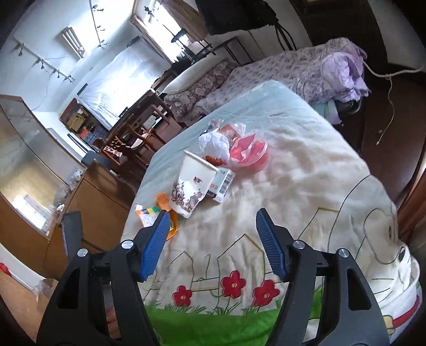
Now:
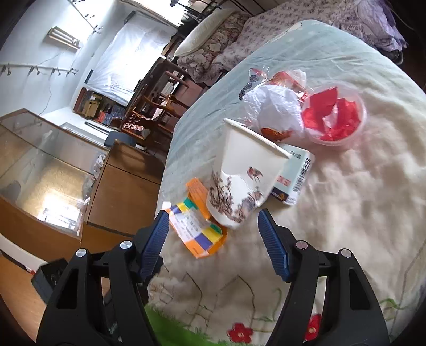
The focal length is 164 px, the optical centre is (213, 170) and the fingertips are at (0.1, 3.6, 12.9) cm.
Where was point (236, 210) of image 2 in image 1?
[186, 203]
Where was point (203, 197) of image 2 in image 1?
[166, 202]
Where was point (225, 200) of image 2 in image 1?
[180, 196]
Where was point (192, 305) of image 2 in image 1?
[149, 282]
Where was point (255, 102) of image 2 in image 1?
[204, 141]
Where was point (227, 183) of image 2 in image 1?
[182, 185]
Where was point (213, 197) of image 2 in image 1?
[173, 195]
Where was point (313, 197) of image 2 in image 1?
[233, 198]
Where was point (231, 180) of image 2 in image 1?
[184, 184]
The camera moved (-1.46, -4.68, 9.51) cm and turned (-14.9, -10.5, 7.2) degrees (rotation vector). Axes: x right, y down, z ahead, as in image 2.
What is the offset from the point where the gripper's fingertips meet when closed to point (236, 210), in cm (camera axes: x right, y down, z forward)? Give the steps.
Same point in image 1: (186, 203)
Lens distortion: small
Corrected for the turn = (186, 203) rotated by (14.9, 10.5, -7.2) degrees = (218, 161)
Shift in y = 161 − 210 = -49 px
Pixels from centre = 161 − 170 = -9 px
Depth = (focal length × move down − pixels from centre × move ahead) / shift = (164 × (-4.68) − (-9) × 9.51) / (-49) = (-767.52 − (-85.59)) / (-49) = -681.93 / (-49) = 13.9 cm
Right of the camera = (x − centre x) × depth / focal length = (236 − 213) × 13.9 / 164 = 1.9 cm
Down from the camera = (y − centre y) × depth / focal length = (210 − 170) × 13.9 / 164 = 3.4 cm
Offset = (right, down, depth) − fingertips = (1.9, 3.4, 13.9) − (0.1, 3.6, 12.9) = (1.8, -0.2, 1.0) cm
Would the fingertips close on that exact spot? maybe
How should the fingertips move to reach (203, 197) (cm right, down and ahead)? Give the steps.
Same point in image 1: (166, 202)
Lens distortion: small
Corrected for the turn = (166, 202) rotated by (14.9, 10.5, -7.2) degrees = (199, 162)
Shift in y = 162 − 197 = -35 px
Pixels from centre = 162 − 170 = -8 px
Depth = (focal length × move down − pixels from centre × move ahead) / shift = (164 × (-4.68) − (-8) × 9.51) / (-35) = (-767.52 − (-76.08)) / (-35) = -691.44 / (-35) = 19.8 cm
Right of the camera = (x − centre x) × depth / focal length = (203 − 213) × 19.8 / 164 = -1.2 cm
Down from the camera = (y − centre y) × depth / focal length = (197 − 170) × 19.8 / 164 = 3.3 cm
Offset = (right, down, depth) − fingertips = (-1.2, 3.3, 19.8) − (0.1, 3.6, 12.9) = (-1.3, -0.3, 6.9) cm
Would the fingertips close on that exact spot? no
